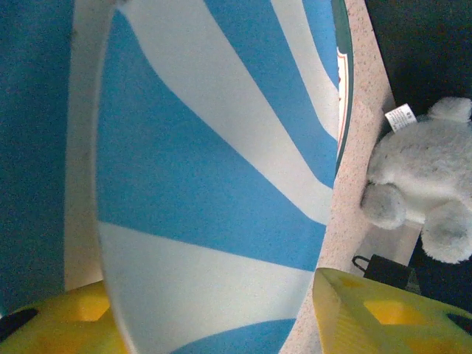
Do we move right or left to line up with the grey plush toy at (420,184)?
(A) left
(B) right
B
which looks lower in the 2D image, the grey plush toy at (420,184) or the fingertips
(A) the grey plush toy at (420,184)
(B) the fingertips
B
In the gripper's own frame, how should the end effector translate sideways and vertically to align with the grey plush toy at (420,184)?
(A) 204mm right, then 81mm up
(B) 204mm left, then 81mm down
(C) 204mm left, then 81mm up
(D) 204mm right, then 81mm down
D
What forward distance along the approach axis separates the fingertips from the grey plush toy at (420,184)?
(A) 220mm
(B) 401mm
A
